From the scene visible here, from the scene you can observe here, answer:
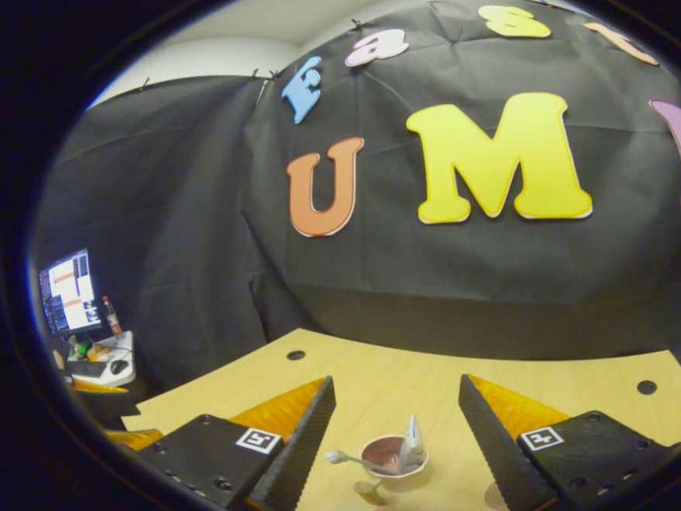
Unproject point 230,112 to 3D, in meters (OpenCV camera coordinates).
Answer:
(-0.609, -0.801, 0.959)

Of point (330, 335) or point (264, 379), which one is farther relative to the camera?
point (330, 335)

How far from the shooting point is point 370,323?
61.8 centimetres

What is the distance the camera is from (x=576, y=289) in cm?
29.3

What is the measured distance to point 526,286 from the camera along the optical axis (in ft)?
1.190

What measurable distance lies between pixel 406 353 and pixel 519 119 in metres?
0.649

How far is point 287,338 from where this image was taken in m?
0.744

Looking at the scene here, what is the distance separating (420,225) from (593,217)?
1.193 ft

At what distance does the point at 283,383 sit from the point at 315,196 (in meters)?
0.576

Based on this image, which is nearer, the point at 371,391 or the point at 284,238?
the point at 371,391

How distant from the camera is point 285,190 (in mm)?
826

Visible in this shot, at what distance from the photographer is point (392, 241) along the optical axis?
56.1 cm

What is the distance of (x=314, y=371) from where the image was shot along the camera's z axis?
0.524m

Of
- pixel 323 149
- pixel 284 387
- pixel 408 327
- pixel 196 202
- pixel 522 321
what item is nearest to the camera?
pixel 522 321

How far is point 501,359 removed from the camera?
15.96 inches

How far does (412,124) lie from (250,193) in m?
0.667

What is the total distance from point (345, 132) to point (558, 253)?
64.8 cm

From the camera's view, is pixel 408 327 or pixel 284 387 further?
pixel 408 327

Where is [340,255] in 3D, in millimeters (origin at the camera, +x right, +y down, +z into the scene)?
(1, -1, 664)

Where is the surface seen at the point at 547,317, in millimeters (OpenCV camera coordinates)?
(384, 130, 336)

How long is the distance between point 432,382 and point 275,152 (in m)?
0.968

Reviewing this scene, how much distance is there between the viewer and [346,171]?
65.0 cm

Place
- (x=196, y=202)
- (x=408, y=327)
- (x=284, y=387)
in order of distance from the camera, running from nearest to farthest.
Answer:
(x=284, y=387) → (x=408, y=327) → (x=196, y=202)
